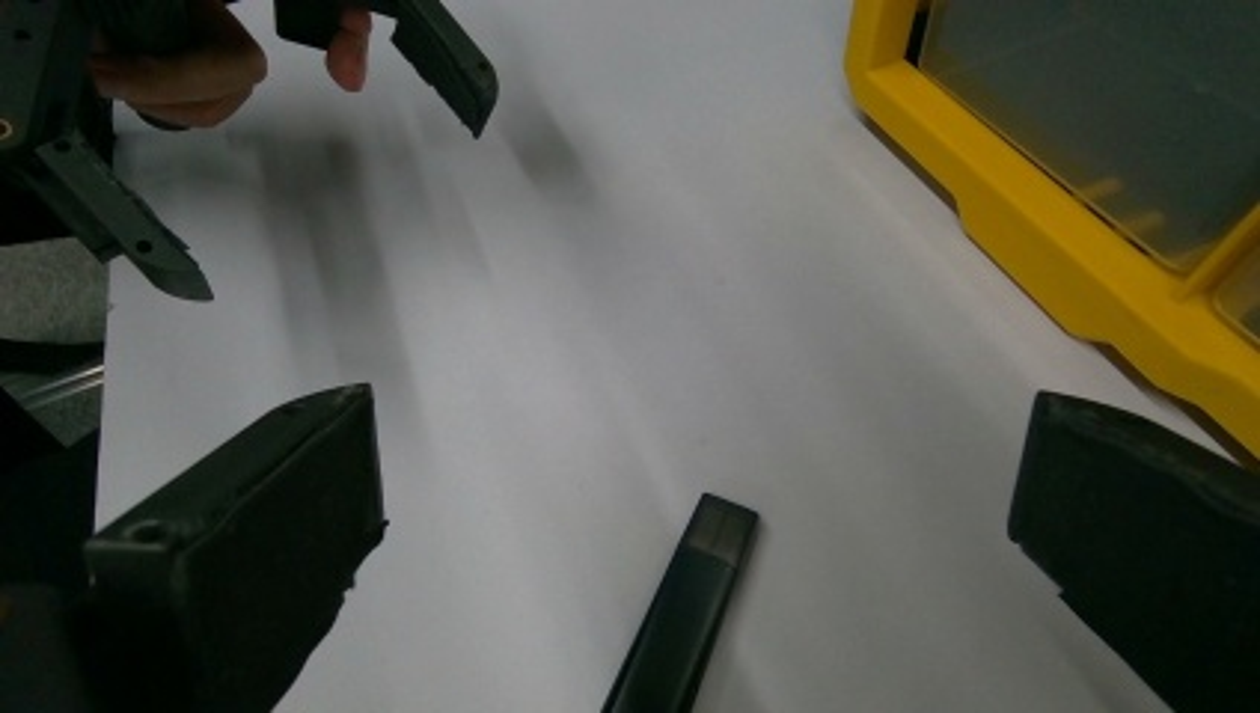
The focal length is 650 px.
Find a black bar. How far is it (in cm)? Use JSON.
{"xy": [682, 607], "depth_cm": 15.3}
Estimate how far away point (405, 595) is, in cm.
17.1
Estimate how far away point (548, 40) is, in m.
0.311
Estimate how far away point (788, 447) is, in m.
0.182
